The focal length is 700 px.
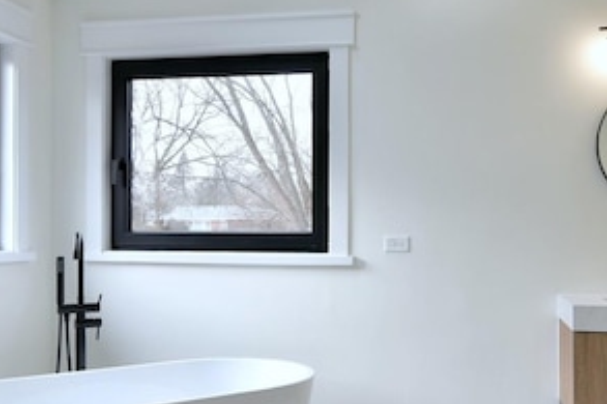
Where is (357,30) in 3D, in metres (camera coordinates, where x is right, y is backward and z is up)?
(0.26, -3.40, 0.82)

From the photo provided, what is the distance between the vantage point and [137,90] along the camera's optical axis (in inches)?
149

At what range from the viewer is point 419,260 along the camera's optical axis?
3.29m

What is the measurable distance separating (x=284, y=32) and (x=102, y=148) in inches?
44.3

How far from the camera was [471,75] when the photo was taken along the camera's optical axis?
10.7 feet

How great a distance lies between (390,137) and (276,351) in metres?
1.18

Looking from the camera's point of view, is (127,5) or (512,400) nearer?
(512,400)

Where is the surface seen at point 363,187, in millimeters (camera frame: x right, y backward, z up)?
(293, -3376, 66)

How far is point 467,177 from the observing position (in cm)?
324

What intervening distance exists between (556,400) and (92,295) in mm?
2345

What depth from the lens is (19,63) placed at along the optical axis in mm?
3559

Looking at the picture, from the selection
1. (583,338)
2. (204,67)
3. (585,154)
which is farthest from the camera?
(204,67)

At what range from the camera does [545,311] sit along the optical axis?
312cm

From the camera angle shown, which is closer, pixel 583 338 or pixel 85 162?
pixel 583 338

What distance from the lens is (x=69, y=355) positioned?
3.38m

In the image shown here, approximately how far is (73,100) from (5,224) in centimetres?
73

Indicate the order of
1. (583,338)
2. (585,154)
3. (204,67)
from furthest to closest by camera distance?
(204,67), (585,154), (583,338)

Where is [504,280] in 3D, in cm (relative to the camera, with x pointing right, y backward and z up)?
(93, -317, -36)

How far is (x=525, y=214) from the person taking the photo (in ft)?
10.4

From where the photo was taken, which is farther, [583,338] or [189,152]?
[189,152]

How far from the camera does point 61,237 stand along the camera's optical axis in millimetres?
3744

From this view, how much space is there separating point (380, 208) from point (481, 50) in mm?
867

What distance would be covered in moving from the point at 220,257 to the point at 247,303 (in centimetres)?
26
